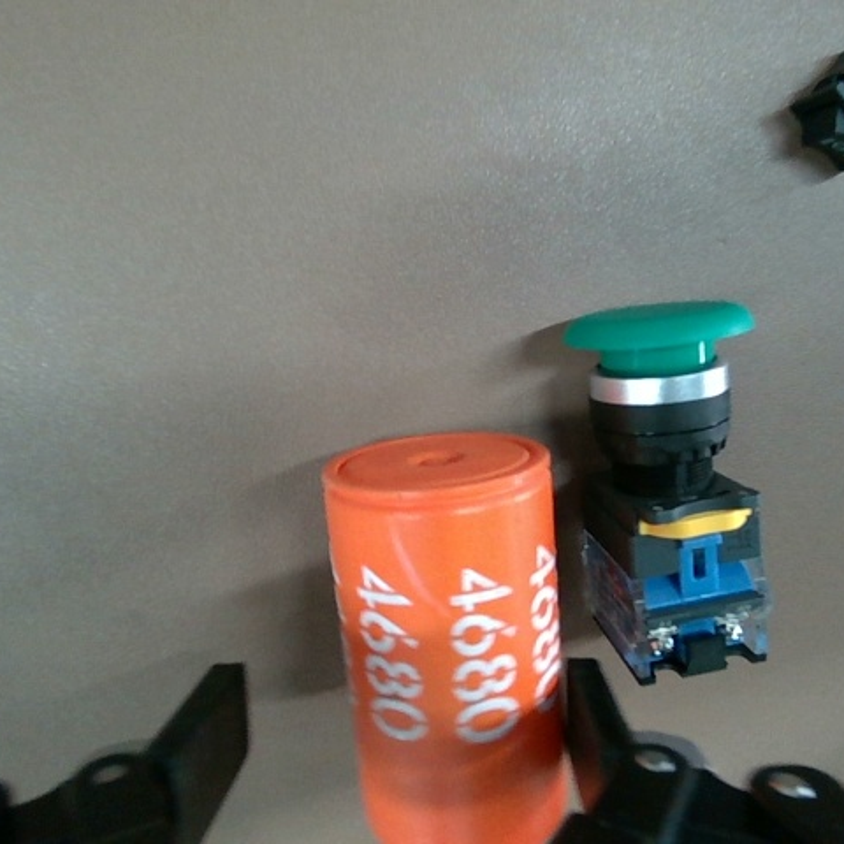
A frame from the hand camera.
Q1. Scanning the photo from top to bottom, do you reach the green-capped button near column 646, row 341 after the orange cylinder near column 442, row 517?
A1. No

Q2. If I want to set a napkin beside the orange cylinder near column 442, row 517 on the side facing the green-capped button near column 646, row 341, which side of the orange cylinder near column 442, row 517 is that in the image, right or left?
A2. Right

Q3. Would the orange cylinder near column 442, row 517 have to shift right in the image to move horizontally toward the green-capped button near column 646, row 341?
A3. Yes

